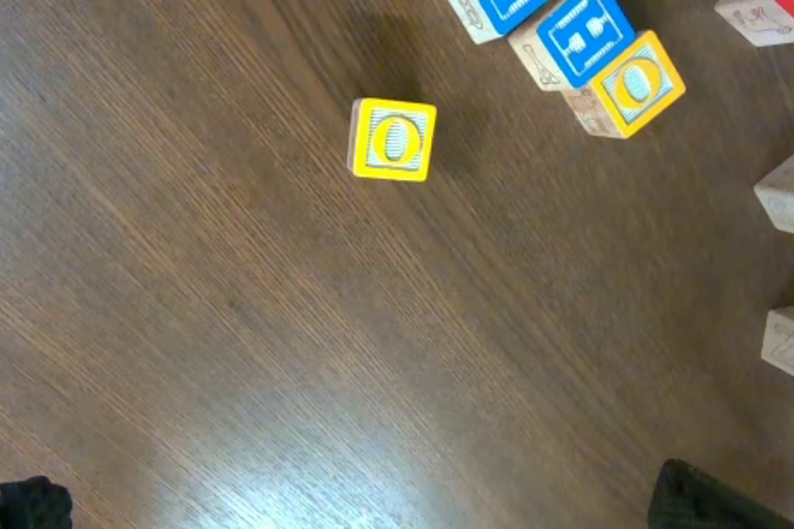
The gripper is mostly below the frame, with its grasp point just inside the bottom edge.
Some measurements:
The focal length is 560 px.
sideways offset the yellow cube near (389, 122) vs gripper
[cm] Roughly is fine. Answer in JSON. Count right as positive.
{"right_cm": 2}
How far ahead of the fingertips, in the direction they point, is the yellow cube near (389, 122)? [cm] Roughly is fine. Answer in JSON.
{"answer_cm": 16}
